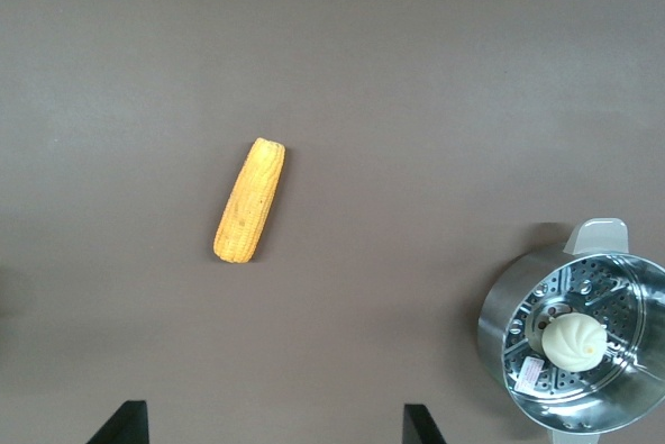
How far apart sideways are the gripper tips and the yellow corn cob, and in what direction? -> Left by 49mm.
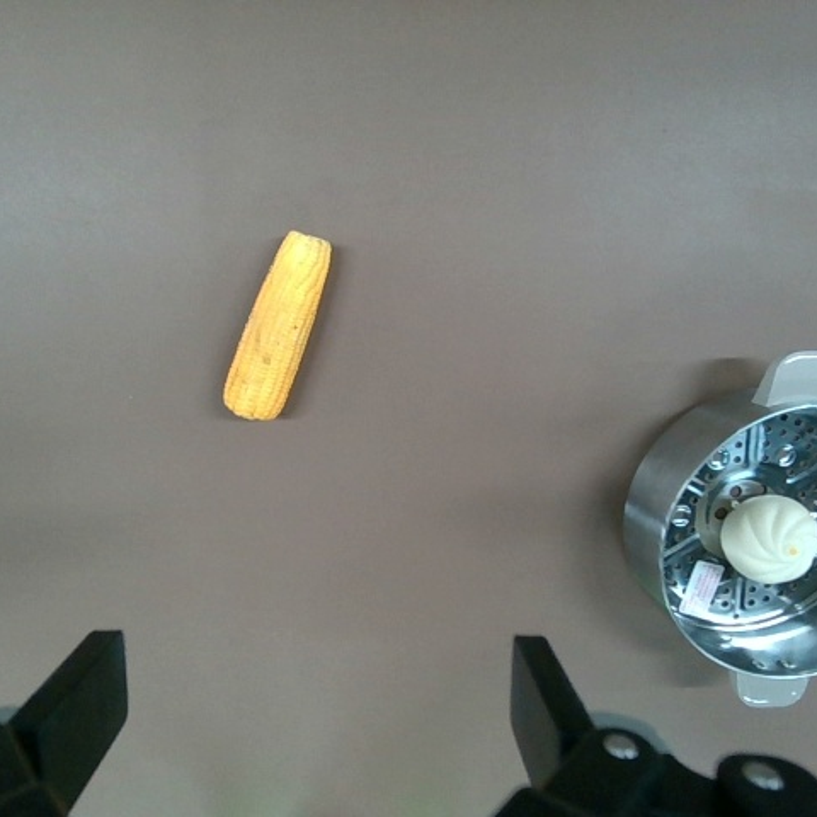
How far apart sideways are the gripper tips and the yellow corn cob, and in what direction? -> Left by 65mm.
